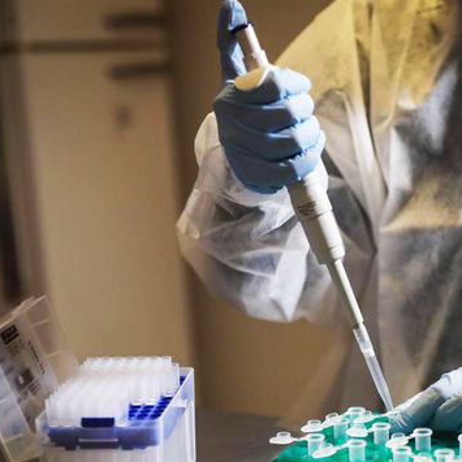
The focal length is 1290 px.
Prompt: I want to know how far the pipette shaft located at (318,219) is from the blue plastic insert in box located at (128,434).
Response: 207 millimetres

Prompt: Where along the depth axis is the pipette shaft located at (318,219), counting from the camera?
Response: 919 millimetres

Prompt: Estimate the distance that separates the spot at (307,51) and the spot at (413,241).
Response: 222 millimetres

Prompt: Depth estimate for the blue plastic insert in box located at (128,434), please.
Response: 826 millimetres

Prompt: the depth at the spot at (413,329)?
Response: 1196 millimetres

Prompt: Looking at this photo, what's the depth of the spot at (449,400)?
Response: 881 millimetres

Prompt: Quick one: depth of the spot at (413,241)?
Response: 1170 millimetres

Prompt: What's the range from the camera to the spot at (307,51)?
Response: 1244 millimetres

